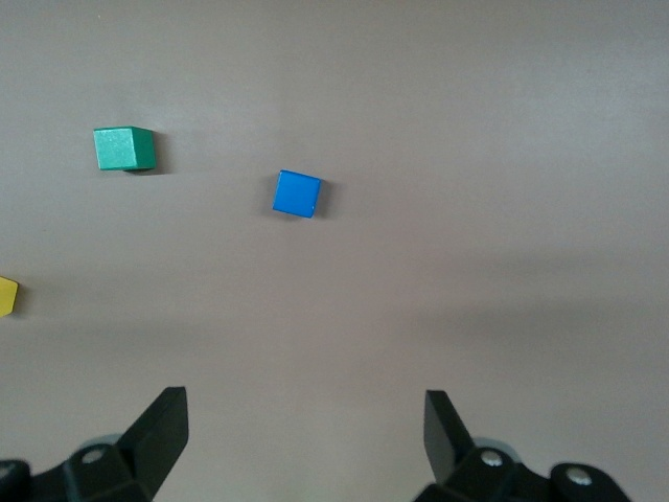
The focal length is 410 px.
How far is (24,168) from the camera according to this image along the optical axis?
541 millimetres

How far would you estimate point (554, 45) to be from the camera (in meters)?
0.49

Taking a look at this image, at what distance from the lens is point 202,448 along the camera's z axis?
610 mm

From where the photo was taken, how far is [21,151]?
537 mm

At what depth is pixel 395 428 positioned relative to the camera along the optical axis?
595mm

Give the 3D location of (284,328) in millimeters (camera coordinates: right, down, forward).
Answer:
(-74, 107, 571)

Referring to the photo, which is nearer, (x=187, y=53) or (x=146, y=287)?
(x=187, y=53)

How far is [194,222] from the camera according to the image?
54.7cm

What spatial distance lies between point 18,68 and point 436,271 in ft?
1.99

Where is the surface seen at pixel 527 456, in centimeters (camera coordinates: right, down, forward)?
(28.3, 30.4, 59.7)

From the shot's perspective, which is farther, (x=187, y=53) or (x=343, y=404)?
(x=343, y=404)

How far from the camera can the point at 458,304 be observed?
1.829 feet

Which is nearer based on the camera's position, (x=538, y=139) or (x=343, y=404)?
(x=538, y=139)

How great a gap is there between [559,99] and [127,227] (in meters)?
0.59

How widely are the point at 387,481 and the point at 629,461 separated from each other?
0.36 m

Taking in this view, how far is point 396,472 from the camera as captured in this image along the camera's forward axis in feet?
2.00

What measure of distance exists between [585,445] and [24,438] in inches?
33.32

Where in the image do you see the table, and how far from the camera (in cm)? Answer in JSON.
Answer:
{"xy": [305, 438], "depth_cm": 60.2}
